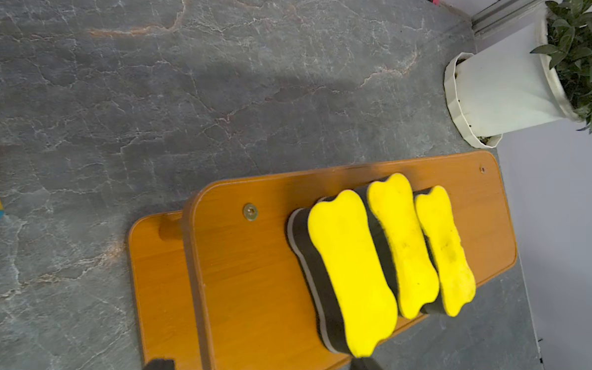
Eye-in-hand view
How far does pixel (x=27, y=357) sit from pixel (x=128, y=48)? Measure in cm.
23.1 centimetres

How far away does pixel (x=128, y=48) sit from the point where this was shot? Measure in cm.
27.3 centimetres

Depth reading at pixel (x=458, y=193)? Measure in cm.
27.1 centimetres

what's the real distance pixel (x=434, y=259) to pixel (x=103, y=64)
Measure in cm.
27.7 centimetres

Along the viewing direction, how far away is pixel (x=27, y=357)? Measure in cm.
19.6 centimetres

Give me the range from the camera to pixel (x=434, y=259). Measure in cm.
20.5 centimetres

